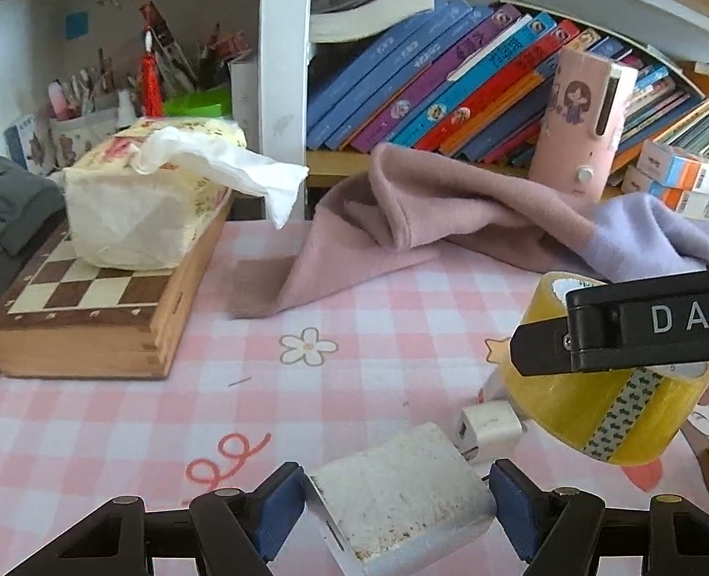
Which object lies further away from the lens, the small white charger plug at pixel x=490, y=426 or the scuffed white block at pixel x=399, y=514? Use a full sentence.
Between the scuffed white block at pixel x=399, y=514 and the small white charger plug at pixel x=490, y=426, the one that lies farther from the camera is the small white charger plug.
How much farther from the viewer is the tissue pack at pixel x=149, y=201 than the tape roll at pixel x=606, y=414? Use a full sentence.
Along the optical axis, the tissue pack at pixel x=149, y=201 is offset behind the tape roll at pixel x=606, y=414 by 132 mm.
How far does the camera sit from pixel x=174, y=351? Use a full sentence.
Pixel x=174, y=351 has a depth from the camera of 299 mm.
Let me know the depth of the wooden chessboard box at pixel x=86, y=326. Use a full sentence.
In camera coordinates, the wooden chessboard box at pixel x=86, y=326 has a depth of 259 mm.
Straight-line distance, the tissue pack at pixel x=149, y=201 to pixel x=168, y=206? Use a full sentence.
Measured in 3D, the distance from the tissue pack at pixel x=149, y=201 to pixel x=168, y=206 is 13 mm.
